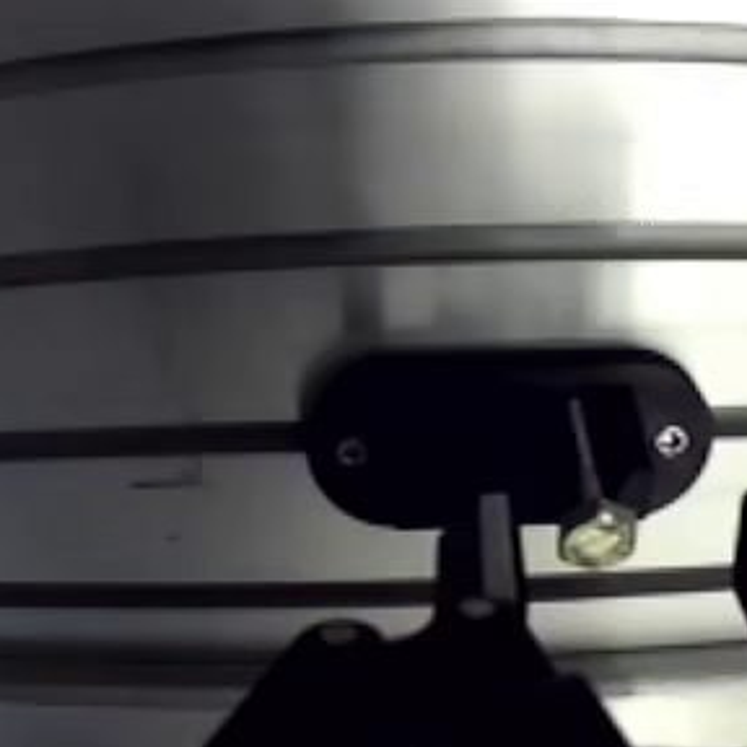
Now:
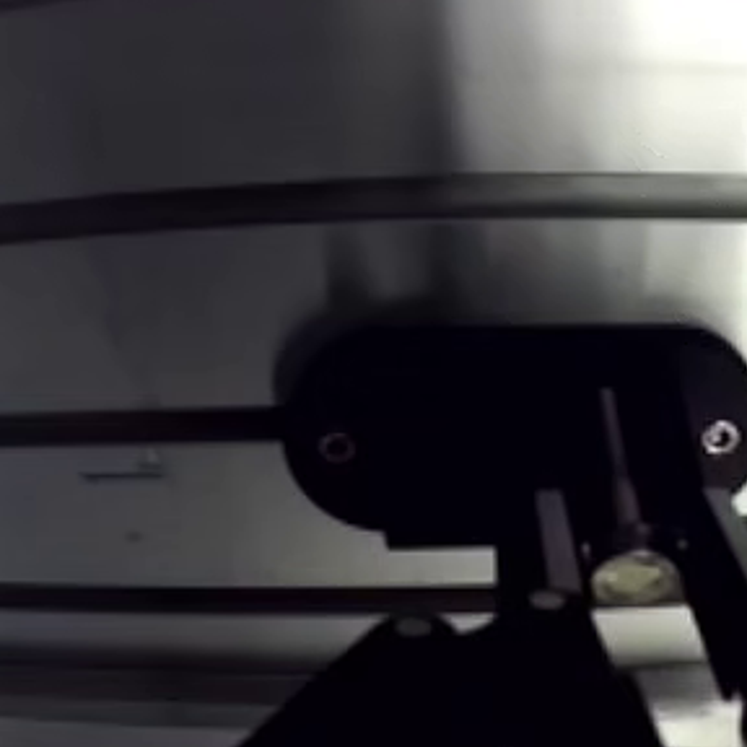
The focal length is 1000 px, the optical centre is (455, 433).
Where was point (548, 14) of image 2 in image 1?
[525, 95]
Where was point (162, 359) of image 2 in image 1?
[201, 381]
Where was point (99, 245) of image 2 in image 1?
[151, 284]
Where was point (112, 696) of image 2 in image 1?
[147, 685]
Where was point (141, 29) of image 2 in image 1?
[190, 105]
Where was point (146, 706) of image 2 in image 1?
[178, 693]
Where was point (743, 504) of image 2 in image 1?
[694, 503]
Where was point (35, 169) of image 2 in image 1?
[98, 220]
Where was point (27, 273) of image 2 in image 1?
[88, 308]
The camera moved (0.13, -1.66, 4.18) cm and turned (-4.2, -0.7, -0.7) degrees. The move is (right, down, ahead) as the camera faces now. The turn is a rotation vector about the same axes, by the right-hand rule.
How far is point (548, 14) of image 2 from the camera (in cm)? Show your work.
Match in image 1: (525, 95)
Lens distortion: too large to triangulate
Estimated depth ≈ 17.5 cm
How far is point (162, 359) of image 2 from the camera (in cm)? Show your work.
Match in image 1: (201, 381)
Lens distortion: too large to triangulate
Estimated depth ≈ 21.0 cm
